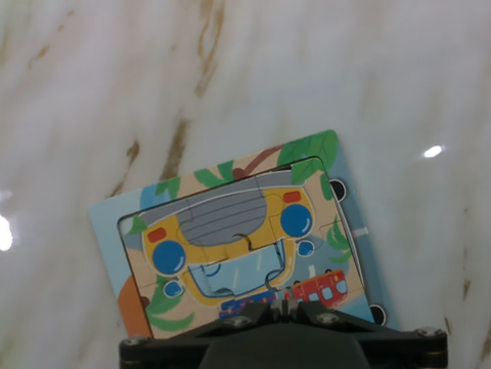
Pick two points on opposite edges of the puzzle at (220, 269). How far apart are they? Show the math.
Actual size ≈ 14.5 cm
Edge pixels: (119, 301), (364, 224)
Size in pixels = √((364 − 119)² + (301 − 224)²) = 257 px
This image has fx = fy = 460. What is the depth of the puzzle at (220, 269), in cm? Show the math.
Depth = focal length × actual size / size in pixels = 460 × 14.5 / 257 = 26.0 cm
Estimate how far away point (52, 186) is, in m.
0.261
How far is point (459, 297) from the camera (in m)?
0.274
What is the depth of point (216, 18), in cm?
26.9
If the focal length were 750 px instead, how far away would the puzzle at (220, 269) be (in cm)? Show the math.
Depth = focal length × actual size / size in pixels = 750 × 14.5 / 257 = 42.3 cm
